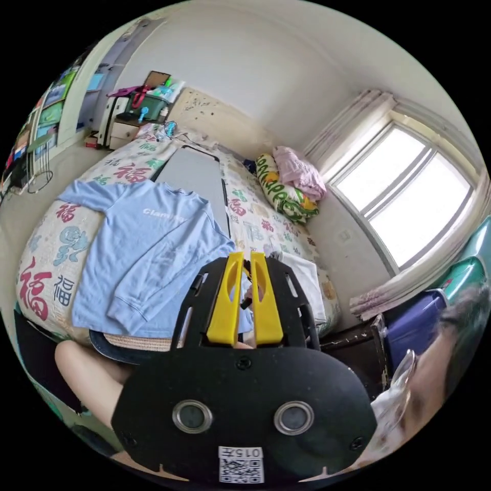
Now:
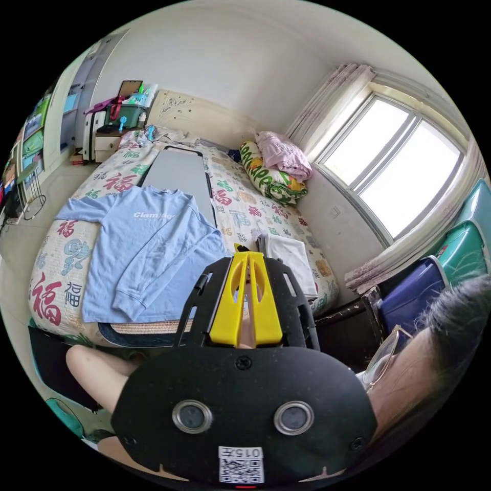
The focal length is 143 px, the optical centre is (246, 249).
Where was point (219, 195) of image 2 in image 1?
[233, 203]
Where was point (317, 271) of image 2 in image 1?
[323, 294]
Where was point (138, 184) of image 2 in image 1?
[151, 178]
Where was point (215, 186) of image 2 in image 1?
[230, 194]
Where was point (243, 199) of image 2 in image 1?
[256, 212]
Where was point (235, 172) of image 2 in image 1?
[249, 183]
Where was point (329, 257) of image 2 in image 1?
[334, 279]
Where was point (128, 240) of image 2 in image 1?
[133, 238]
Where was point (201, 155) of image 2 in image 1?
[218, 160]
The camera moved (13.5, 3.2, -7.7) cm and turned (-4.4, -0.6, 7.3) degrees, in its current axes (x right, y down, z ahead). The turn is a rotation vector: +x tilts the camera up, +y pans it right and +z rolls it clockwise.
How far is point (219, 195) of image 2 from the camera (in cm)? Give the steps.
Same point in image 1: (233, 203)
Lens distortion: small
Corrected for the turn = (233, 203) rotated by (4.4, 0.6, -7.3) degrees = (228, 193)
Shift in x = 228 - 219 = 9 px, too small to triangulate
Depth by eye ~ 174.1 cm
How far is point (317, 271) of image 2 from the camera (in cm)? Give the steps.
Same point in image 1: (323, 294)
Lens distortion: too large to triangulate
Depth by eye ~ 186.2 cm
